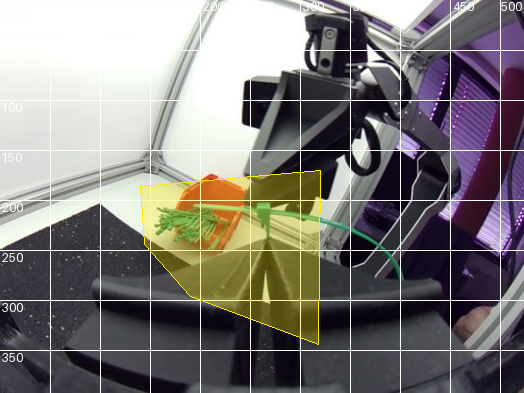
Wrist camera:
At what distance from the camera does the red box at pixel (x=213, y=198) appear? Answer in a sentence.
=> The red box at pixel (x=213, y=198) is at a depth of 29.8 inches.
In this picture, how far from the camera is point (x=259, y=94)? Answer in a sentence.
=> The camera is separated from point (x=259, y=94) by 7.7 inches.
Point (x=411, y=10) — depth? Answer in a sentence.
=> Point (x=411, y=10) appears at a camera distance of 16.7 inches.
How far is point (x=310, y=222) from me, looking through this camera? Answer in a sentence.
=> Point (x=310, y=222) is at a depth of 33.3 inches.
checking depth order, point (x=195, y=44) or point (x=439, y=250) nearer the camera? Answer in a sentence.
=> When point (x=195, y=44) and point (x=439, y=250) are compared by distance to the camera, the closer is point (x=195, y=44).
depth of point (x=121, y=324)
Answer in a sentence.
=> Point (x=121, y=324) lies at roughly 1.4 inches from the camera.
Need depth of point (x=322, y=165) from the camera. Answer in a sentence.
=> Looking through the camera, point (x=322, y=165) is about 6.1 inches away.
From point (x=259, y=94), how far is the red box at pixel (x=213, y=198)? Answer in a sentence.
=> A straight line from point (x=259, y=94) to the red box at pixel (x=213, y=198) would be 23.1 inches long.
